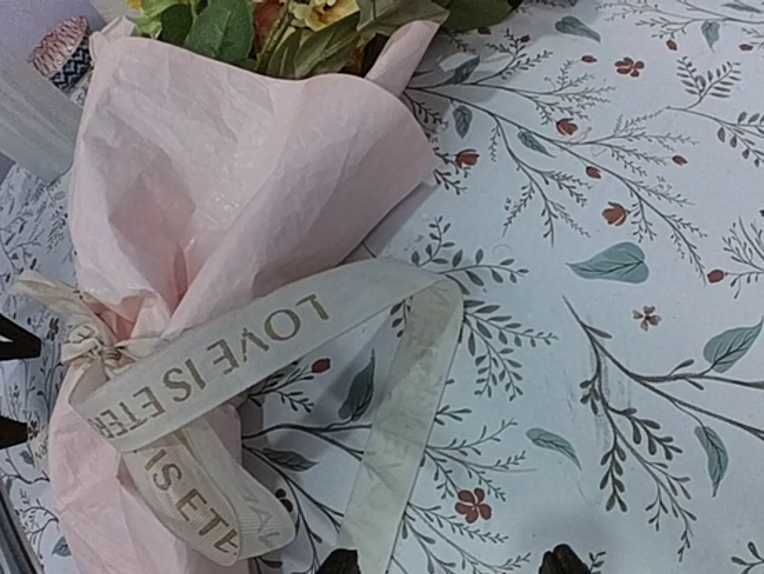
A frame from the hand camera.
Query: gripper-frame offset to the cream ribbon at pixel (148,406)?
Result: left: 9.3 cm; up: 1.2 cm; forward: 4.1 cm
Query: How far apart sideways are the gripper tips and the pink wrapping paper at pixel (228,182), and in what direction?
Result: left: 8.9 cm
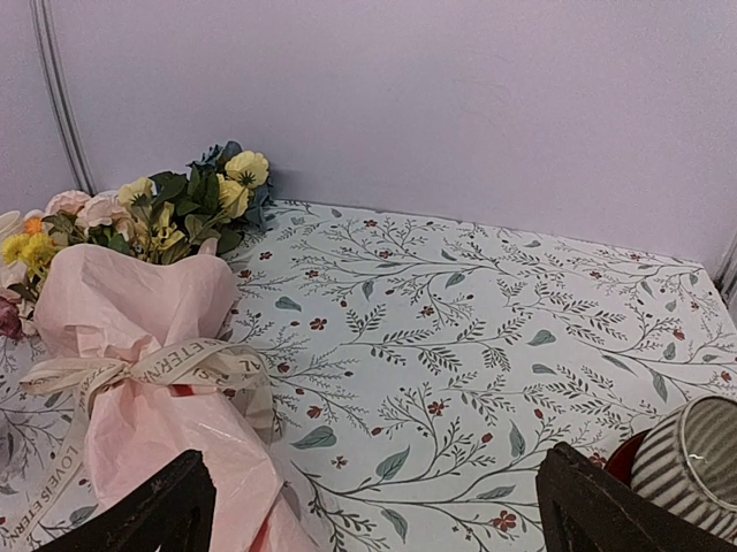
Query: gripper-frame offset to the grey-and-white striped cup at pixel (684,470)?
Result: right: 17.7 cm; down: 8.0 cm; forward: 2.7 cm
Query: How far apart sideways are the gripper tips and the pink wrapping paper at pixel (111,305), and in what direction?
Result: left: 21.0 cm
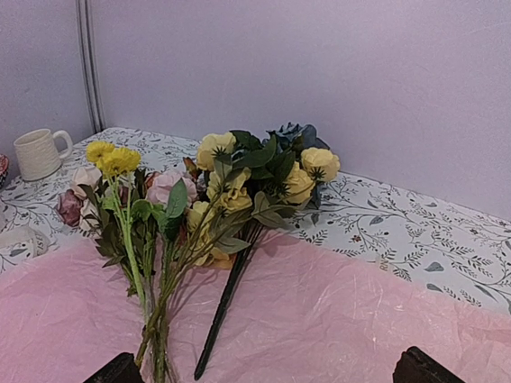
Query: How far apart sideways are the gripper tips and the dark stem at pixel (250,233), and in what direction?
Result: left: 1.8 cm
